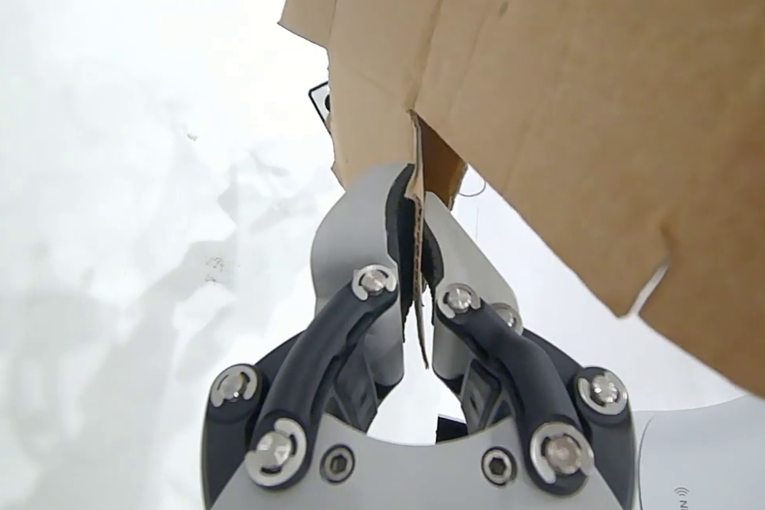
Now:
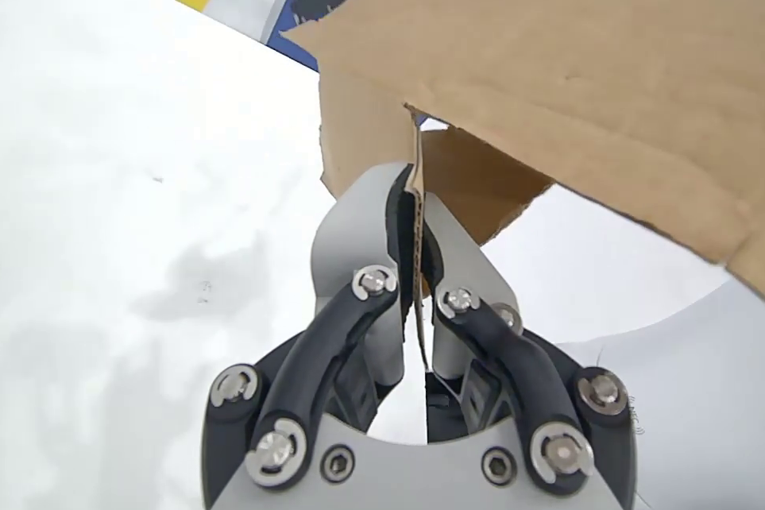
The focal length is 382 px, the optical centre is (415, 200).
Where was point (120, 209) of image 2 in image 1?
[144, 158]
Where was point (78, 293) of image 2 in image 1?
[73, 239]
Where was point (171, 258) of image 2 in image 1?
[186, 224]
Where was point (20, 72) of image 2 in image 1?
out of view
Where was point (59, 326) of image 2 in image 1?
[42, 273]
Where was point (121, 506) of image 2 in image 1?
[61, 509]
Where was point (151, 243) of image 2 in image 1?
[168, 202]
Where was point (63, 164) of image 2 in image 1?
[94, 96]
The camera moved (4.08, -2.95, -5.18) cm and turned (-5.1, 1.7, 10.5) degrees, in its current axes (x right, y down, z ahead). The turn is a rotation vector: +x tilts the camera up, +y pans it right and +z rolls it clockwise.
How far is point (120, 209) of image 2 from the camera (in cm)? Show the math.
In image 1: (144, 158)
Lens distortion: too large to triangulate
Depth ≈ 37.2 cm
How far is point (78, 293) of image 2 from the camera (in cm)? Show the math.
In image 1: (73, 239)
Lens distortion: too large to triangulate
Depth ≈ 32.0 cm
